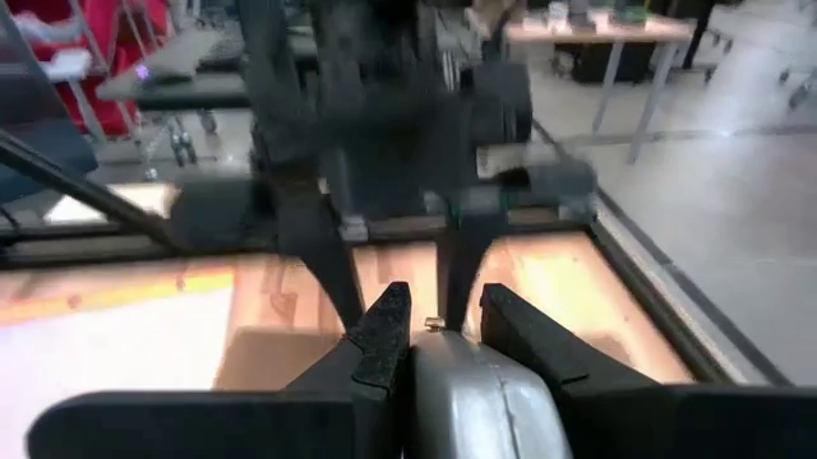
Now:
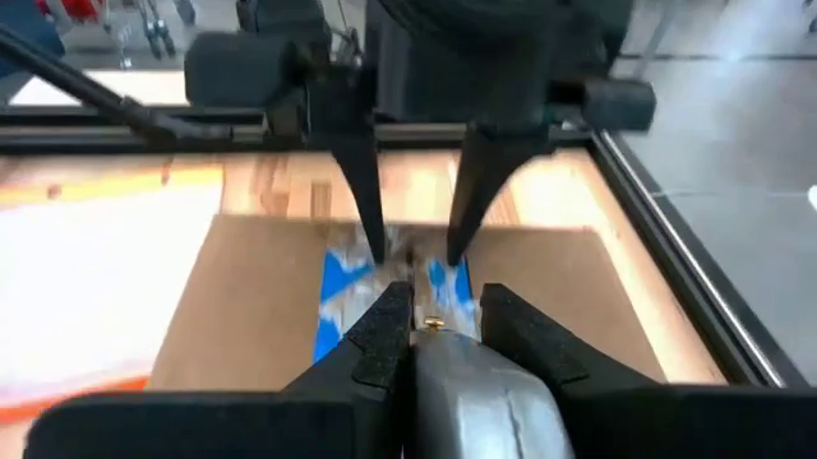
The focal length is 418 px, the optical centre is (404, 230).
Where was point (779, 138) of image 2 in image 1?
[784, 205]
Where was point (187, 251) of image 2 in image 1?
[196, 356]
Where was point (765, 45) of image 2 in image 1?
[752, 119]
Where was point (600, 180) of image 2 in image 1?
[602, 263]
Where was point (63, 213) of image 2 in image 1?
[80, 323]
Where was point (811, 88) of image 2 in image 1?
[804, 157]
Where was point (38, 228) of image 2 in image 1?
[56, 339]
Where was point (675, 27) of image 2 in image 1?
[660, 109]
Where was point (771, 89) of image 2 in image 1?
[766, 160]
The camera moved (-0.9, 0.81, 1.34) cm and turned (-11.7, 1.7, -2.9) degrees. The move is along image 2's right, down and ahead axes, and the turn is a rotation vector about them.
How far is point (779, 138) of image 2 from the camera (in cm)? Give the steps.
In image 1: (784, 205)
Lens distortion: small
With the camera's turn undone = (784, 205) rotated by (11.7, -1.7, 2.9) degrees = (775, 138)
Parallax in x = 775 − 779 = -4 px, too small to triangulate
Depth ≈ 214.3 cm
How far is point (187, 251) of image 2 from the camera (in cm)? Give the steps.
In image 1: (196, 356)
Lens distortion: small
With the camera's turn undone = (196, 356) rotated by (11.7, -1.7, 2.9) degrees = (184, 258)
Parallax in y = 258 − 251 = 7 px, too small to triangulate
Depth ≈ 38.1 cm
